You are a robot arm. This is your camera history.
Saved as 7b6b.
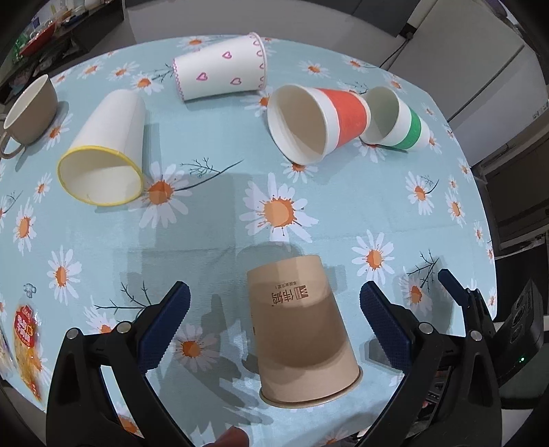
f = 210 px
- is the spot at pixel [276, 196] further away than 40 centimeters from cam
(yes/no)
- no
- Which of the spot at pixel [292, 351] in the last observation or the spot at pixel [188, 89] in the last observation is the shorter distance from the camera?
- the spot at pixel [292, 351] in the last observation
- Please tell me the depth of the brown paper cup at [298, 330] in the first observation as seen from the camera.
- 10.3 centimeters
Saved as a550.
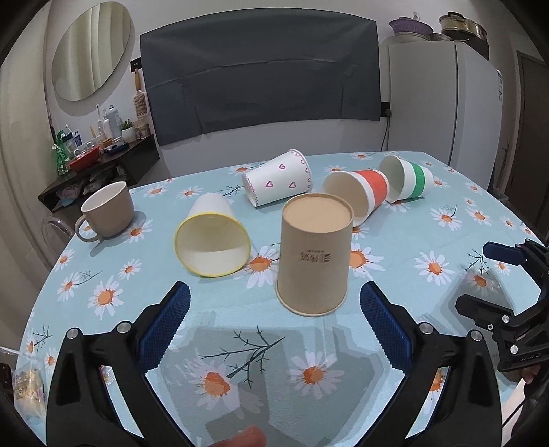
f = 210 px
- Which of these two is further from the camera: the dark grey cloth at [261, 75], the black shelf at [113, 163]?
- the dark grey cloth
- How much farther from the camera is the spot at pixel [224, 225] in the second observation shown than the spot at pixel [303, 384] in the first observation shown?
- 11.6 centimeters
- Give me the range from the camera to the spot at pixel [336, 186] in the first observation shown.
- 20.1 centimeters
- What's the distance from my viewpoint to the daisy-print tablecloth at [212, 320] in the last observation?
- 17.3 centimeters
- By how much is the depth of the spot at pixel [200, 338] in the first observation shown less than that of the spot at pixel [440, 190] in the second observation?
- 19.8 centimeters
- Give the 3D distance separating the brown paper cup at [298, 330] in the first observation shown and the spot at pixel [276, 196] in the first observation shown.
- 11.4 centimeters
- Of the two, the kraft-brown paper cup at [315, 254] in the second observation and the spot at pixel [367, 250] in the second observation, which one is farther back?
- the spot at pixel [367, 250] in the second observation
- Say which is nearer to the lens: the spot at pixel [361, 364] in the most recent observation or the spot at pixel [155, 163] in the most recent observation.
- the spot at pixel [361, 364] in the most recent observation
